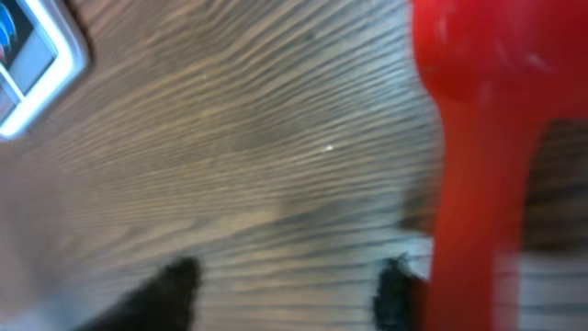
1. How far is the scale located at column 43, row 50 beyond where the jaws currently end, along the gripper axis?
Approximately 96 millimetres
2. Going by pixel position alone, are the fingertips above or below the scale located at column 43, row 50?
Below
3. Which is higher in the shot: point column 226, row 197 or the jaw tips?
Point column 226, row 197
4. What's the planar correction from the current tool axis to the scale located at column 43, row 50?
133 millimetres to the left / 61 millimetres up
